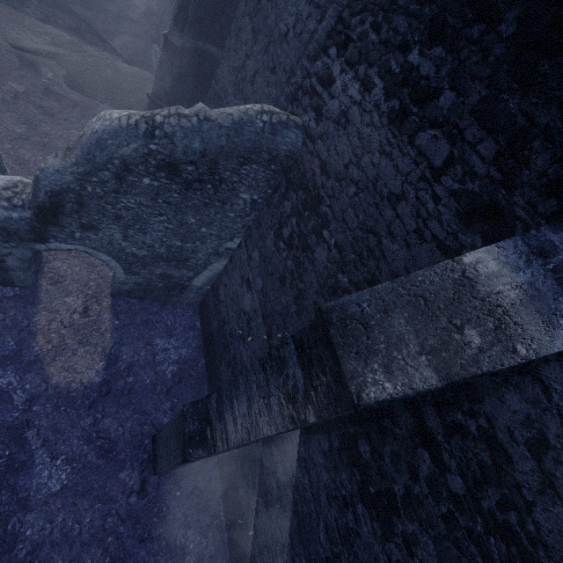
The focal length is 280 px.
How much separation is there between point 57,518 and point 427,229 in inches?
233

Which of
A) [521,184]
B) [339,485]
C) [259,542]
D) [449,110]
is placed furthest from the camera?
[259,542]

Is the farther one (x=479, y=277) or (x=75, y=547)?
(x=75, y=547)

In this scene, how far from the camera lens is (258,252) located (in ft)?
15.5

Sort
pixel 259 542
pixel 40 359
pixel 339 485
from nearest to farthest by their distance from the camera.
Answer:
1. pixel 339 485
2. pixel 259 542
3. pixel 40 359

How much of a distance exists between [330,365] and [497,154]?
193cm

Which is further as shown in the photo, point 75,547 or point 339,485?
point 75,547

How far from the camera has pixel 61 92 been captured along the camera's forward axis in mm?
8484

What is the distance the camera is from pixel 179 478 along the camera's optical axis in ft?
15.9

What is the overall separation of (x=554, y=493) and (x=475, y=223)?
1.75 meters

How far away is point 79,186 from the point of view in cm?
382

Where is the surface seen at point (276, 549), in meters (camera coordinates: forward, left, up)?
(3.68, 0.06, -3.50)

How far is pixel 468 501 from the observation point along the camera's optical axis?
6.56ft

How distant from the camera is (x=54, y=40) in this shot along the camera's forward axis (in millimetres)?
9734

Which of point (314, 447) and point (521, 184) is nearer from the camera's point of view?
point (521, 184)

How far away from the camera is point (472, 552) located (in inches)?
76.9

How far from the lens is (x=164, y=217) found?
4.54 meters

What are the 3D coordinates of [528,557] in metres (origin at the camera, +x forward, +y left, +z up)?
(1.72, -1.51, -1.69)

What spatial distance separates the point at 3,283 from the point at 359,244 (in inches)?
241

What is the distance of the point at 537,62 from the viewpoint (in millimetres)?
1891

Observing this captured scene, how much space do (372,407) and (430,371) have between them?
379 mm

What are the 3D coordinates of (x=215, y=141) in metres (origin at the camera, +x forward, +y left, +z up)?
(3.70, 0.86, 1.84)

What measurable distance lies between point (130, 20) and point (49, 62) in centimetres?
740
